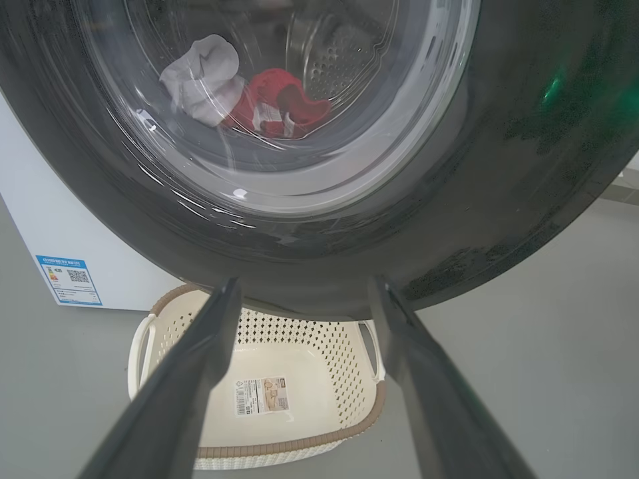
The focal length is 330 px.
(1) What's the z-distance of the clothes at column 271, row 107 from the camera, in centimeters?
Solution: approx. 40.5 centimeters
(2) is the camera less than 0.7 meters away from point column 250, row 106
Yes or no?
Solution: yes
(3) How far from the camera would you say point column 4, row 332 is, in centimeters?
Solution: approx. 46.5 centimeters
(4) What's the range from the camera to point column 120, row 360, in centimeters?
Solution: approx. 48.0 centimeters
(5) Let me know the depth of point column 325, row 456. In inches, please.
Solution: approx. 17.7 inches
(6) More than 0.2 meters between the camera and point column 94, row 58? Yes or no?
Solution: yes
